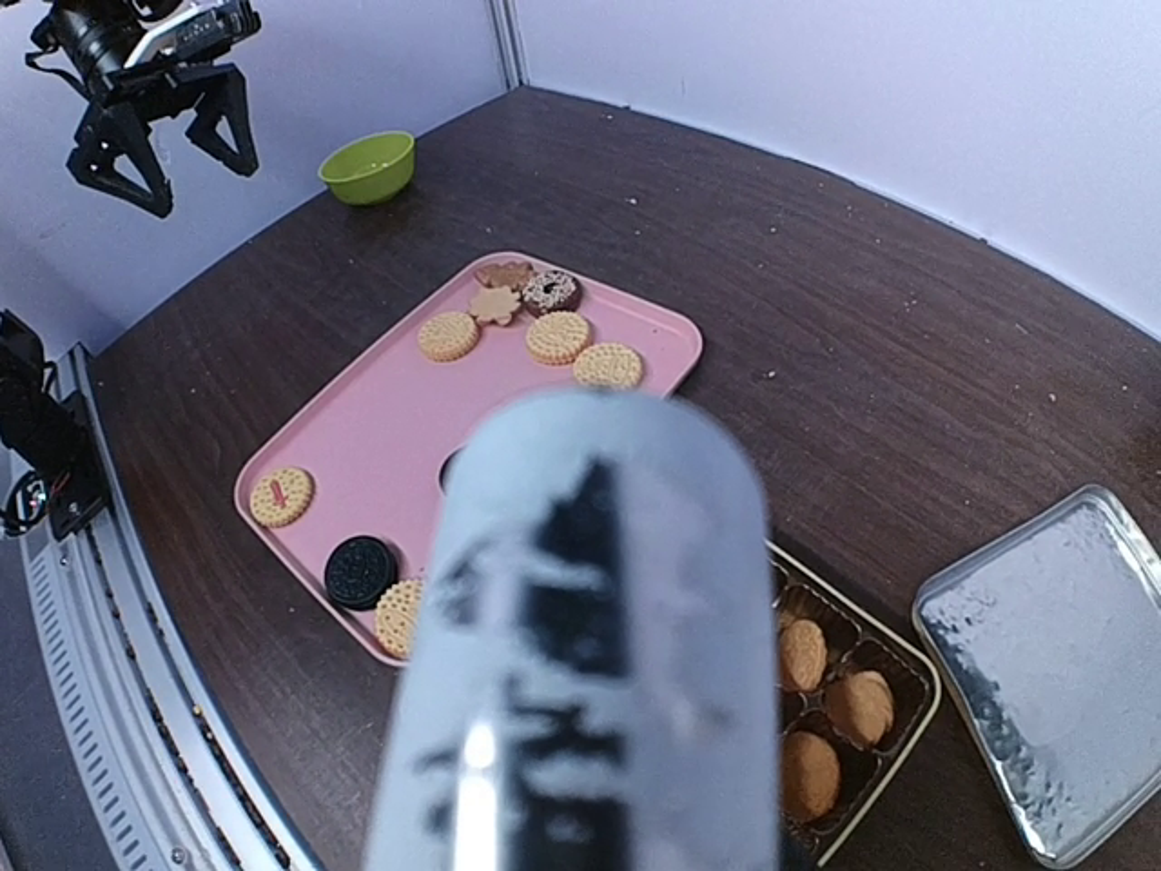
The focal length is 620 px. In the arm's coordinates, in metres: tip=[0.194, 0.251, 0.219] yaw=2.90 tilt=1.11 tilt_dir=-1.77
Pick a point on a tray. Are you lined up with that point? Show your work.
Tray: at (376, 436)
Spot straight below the gripper: (645, 824)
Offset right in the picture ≈ -0.173 m
Offset up in the picture ≈ 0.248 m
Picture right, in the arm's axes = (cos(yaw), sin(yaw)) = (cos(2.90), sin(2.90)) = (-0.971, 0.239)
Picture up, in the arm's axes = (-sin(yaw), cos(yaw)) = (-0.239, -0.971)
Move = offset right · picture right + offset up · picture up = -0.173 · (-0.971, 0.239) + 0.248 · (-0.239, -0.971) = (0.109, -0.282) m
Goal = tip + move = (0.194, 0.251) + (0.109, -0.282) = (0.303, -0.031) m
Length of the move = √(0.109² + (-0.282)²) = 0.302 m
Lined up (within 0.02 m)? 0.302 ≥ 0.02, so no
